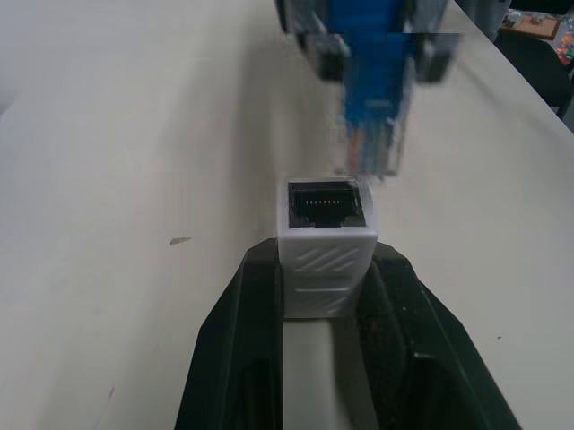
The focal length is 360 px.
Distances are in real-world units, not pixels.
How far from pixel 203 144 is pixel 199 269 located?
66 mm

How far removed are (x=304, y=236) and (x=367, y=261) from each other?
0.050 feet

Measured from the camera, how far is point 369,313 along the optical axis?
7.6 centimetres

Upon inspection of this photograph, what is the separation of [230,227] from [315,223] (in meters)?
0.05

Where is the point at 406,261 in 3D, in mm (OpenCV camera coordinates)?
(26, 10, 78)

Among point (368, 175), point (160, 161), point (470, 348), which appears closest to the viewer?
point (470, 348)

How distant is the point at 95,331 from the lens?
0.09m

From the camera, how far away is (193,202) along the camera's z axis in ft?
0.41

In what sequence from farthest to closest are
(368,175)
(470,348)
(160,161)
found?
1. (160,161)
2. (368,175)
3. (470,348)

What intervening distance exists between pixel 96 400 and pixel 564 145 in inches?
7.88

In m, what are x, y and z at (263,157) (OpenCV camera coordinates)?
(-0.010, -0.024, 0.144)

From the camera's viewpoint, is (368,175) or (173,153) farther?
(173,153)

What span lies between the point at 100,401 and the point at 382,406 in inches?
2.54

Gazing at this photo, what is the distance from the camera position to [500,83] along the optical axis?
7.77 inches

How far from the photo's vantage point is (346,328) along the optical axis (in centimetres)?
9.1

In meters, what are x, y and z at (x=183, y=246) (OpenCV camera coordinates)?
(-0.032, 0.010, 0.111)

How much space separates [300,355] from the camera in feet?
0.29

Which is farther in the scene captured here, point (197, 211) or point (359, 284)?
point (197, 211)

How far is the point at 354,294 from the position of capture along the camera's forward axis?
0.08 m

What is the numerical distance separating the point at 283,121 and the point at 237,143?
0.086 ft

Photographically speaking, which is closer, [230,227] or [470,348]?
[470,348]

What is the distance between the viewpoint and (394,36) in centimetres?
7.0

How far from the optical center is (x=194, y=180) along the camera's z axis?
0.13m
